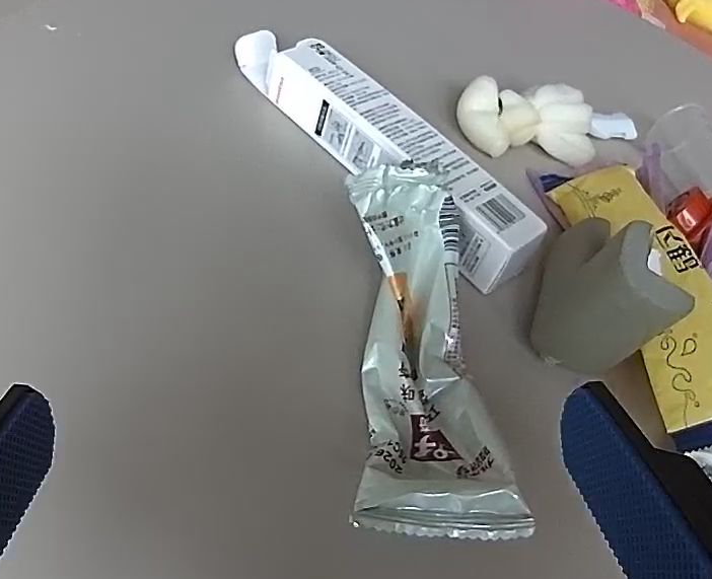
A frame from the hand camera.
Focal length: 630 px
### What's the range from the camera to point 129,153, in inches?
9.7 in

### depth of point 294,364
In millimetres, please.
205 mm

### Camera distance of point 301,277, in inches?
9.0 in

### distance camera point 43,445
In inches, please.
3.8 in

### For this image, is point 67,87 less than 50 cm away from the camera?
yes

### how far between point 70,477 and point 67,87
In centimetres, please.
19.0 cm

